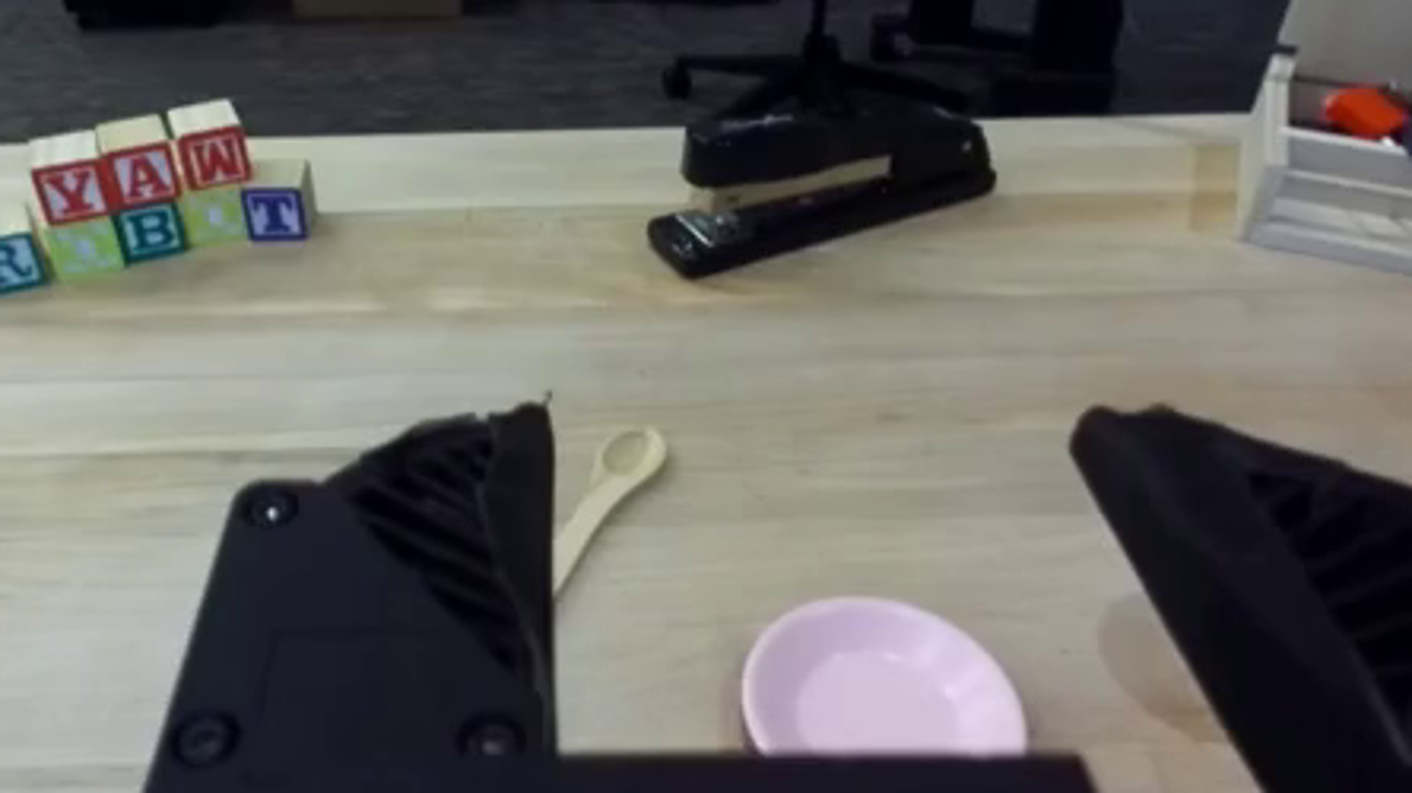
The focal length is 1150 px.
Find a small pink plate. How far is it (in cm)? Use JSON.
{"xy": [883, 689], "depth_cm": 34.3}
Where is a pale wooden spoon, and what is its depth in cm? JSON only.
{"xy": [607, 502], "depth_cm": 41.4}
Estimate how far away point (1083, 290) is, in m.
0.52
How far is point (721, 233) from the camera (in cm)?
53.9
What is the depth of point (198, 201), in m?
0.55
